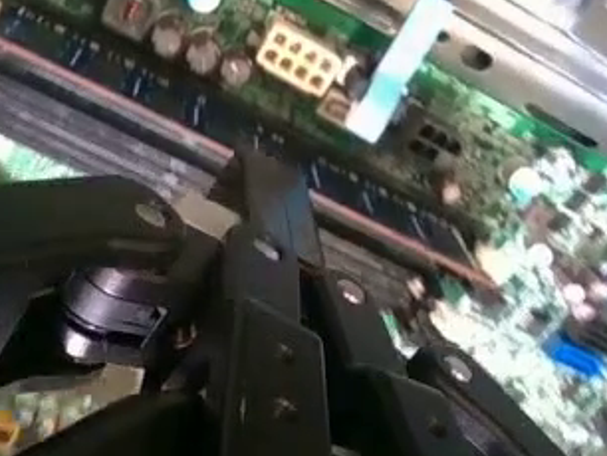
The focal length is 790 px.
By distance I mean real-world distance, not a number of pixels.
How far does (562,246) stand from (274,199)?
120mm

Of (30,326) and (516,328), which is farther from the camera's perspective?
(516,328)

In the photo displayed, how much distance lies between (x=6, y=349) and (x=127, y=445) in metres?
0.031

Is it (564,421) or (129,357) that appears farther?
(564,421)

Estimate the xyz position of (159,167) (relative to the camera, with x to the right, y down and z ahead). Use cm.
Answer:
(-3.7, -1.6, 20.1)

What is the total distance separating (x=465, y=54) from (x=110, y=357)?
14.2cm

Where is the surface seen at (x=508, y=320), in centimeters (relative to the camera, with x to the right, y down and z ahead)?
(6.1, 2.8, 24.3)

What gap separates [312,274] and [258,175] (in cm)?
3.3

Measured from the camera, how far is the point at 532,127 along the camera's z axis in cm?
21.4

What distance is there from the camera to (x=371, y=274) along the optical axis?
223 mm

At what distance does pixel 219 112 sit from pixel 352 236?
0.050 meters

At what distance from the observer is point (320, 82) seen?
19.3 cm

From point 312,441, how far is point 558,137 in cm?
15.8

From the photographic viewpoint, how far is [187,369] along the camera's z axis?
0.100 m

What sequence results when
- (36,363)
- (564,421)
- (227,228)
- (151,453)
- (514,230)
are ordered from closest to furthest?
(151,453) → (36,363) → (227,228) → (514,230) → (564,421)

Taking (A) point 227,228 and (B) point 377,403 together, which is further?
(A) point 227,228

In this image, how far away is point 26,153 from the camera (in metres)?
0.202

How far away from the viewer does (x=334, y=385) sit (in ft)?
0.345

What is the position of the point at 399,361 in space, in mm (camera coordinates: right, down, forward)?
(13, 19, 113)

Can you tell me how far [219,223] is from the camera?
0.129 m

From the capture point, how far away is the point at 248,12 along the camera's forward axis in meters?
0.189

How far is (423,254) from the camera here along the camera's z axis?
19.4cm

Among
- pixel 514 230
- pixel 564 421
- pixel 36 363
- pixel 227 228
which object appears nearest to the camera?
pixel 36 363
